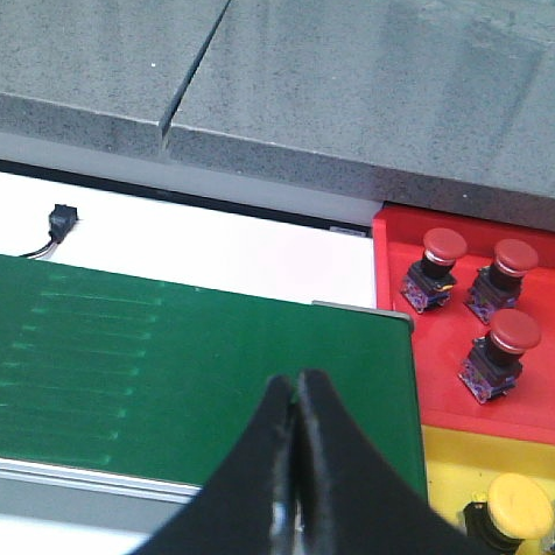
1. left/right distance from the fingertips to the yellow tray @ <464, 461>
12.2 cm right
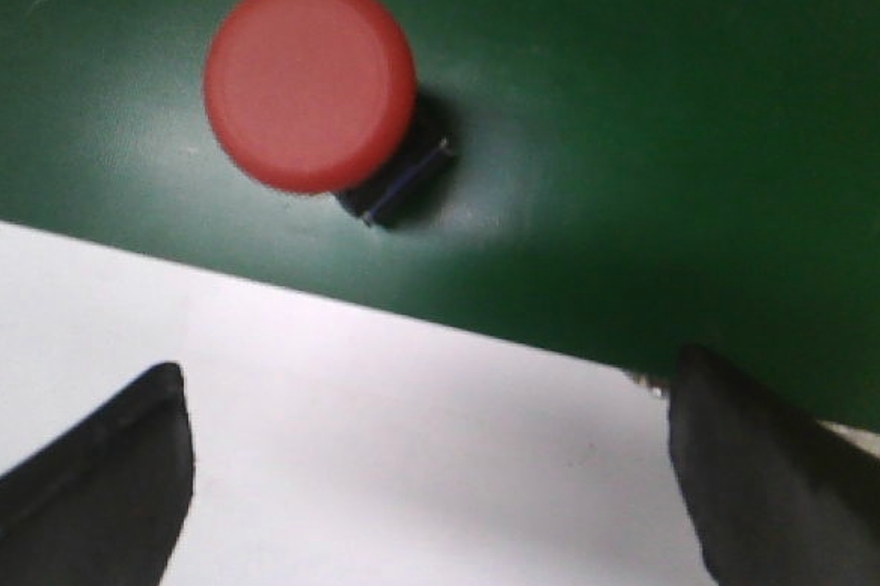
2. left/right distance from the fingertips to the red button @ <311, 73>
2.1 cm left
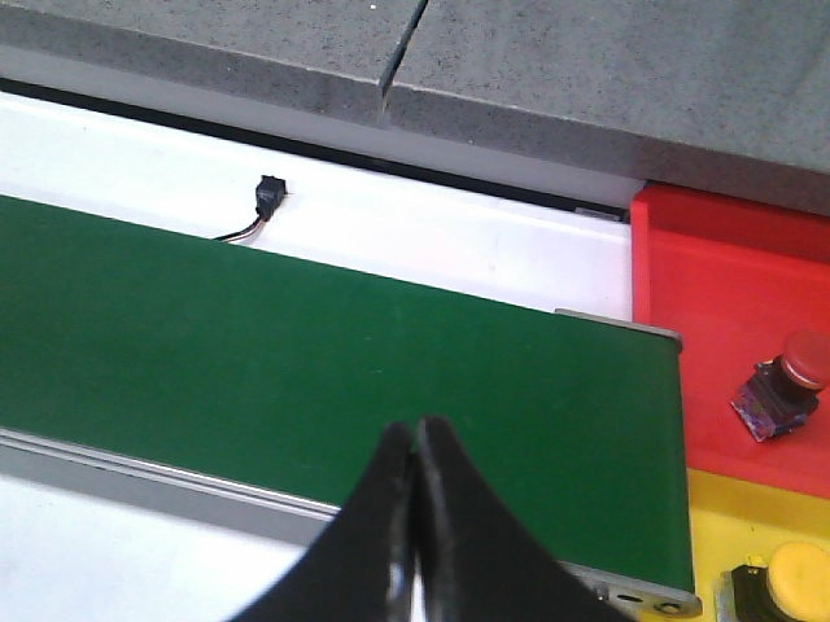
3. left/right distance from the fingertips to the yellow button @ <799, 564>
17.9 cm right
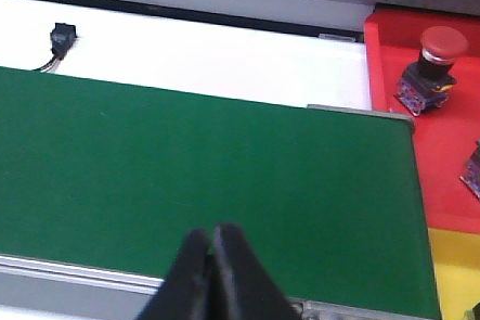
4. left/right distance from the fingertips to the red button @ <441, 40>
18.6 cm right
